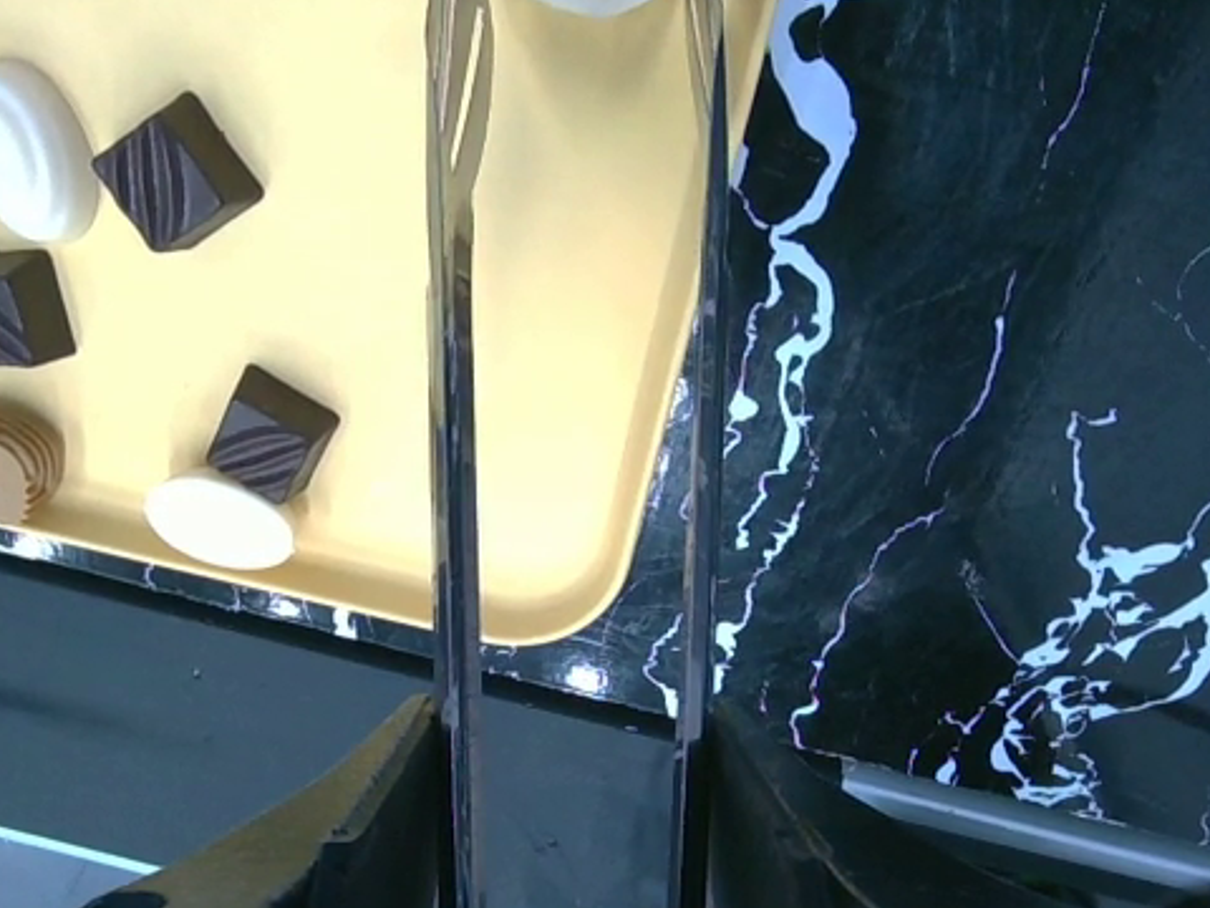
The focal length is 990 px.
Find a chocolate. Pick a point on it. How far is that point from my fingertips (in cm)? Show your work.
Where the fingertips would meet: at (570, 722), depth ≈ 14.9 cm
Chocolate: at (172, 172), depth ≈ 21.8 cm
Ahead = object depth - fingertip depth = 21.8 - 14.9 = 6.9 cm
Right of the fingertips ≈ -9.0 cm
Down from the fingertips ≈ -11.3 cm
Total distance = √(ahead² + right² + down²) = √(6.9² + (-9.0)² + (-11.3)²) = 16.0 cm
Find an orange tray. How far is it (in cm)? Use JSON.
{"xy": [306, 66], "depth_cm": 21.4}
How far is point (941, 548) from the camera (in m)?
0.261
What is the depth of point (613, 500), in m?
0.262
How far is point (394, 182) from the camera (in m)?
0.226
